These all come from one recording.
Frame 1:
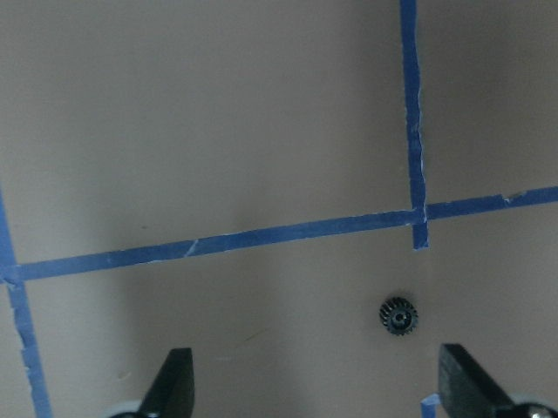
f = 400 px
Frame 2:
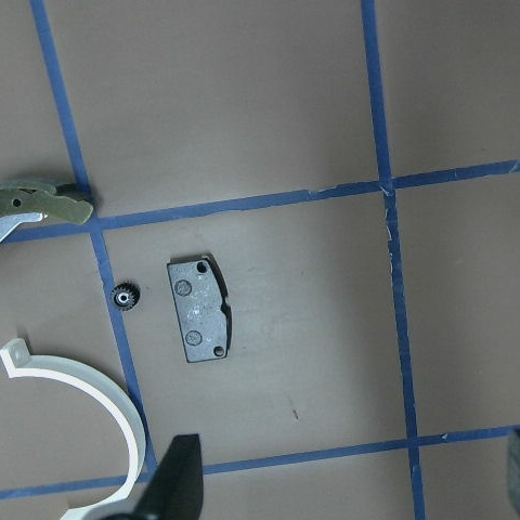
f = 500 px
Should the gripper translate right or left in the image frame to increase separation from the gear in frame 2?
right
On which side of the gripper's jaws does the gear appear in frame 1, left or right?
right
